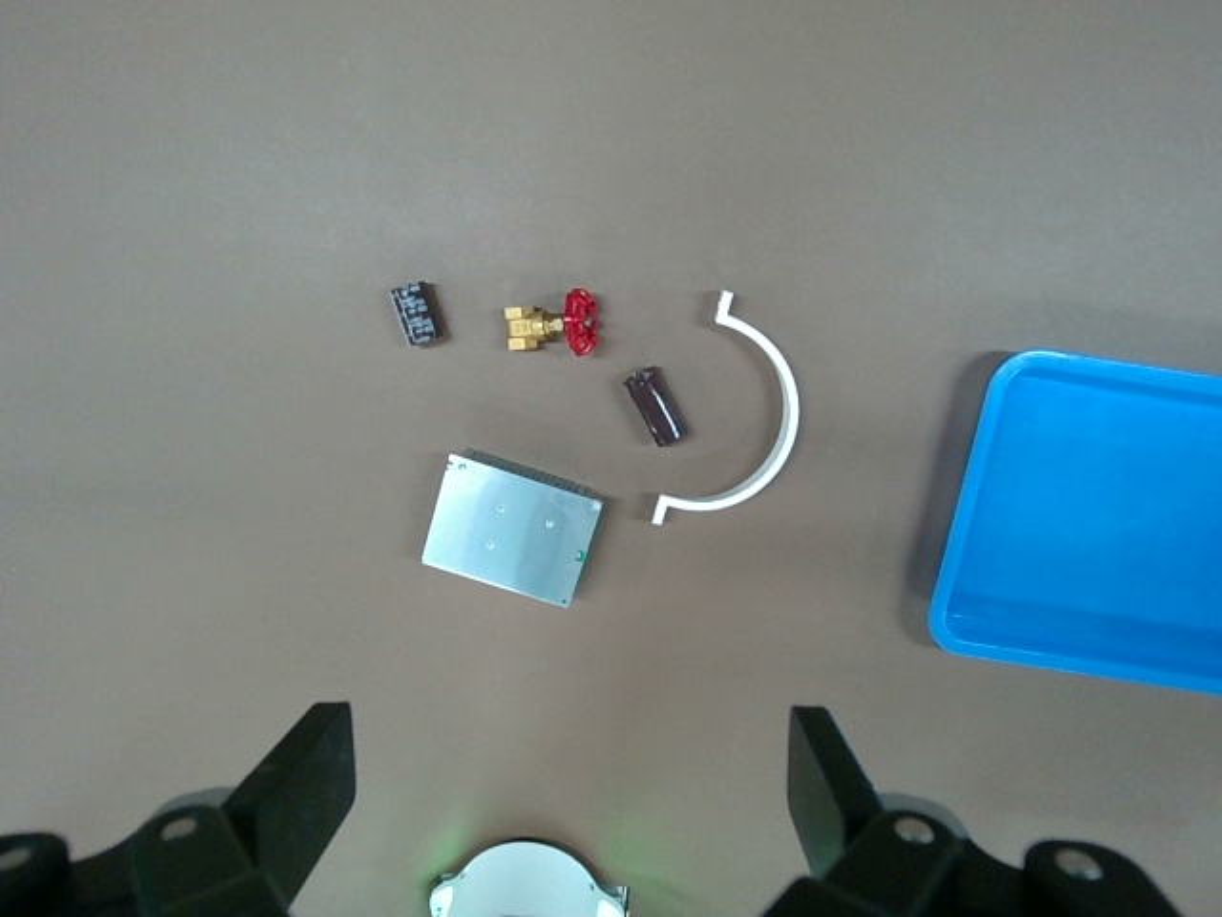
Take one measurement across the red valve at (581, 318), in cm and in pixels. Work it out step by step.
Actual span ≈ 5.0 cm
Edge pixels: (581, 289), (581, 354)
Span in the image = 354 − 289 = 65 px
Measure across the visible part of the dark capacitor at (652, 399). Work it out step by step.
Actual span ≈ 6.4 cm
Edge pixels: (639, 372), (674, 442)
Span in the image = √((674 − 639)² + (442 − 372)²) = 78 px
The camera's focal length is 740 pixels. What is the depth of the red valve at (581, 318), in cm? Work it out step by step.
Distance from the camera = focal length × actual span ÷ span in the image = 740 × 5.0 ÷ 65 = 56.9 cm
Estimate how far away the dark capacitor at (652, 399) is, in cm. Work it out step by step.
Distance from the camera = focal length × actual span ÷ span in the image = 740 × 6.4 ÷ 78 = 60.7 cm
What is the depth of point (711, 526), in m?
0.645
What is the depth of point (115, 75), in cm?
57.8
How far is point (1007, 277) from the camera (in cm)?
59.4
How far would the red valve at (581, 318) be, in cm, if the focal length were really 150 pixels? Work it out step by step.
Distance from the camera = focal length × actual span ÷ span in the image = 150 × 5.0 ÷ 65 = 11.5 cm
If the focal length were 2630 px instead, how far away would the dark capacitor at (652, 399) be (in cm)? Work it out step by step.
Distance from the camera = focal length × actual span ÷ span in the image = 2630 × 6.4 ÷ 78 = 215.8 cm
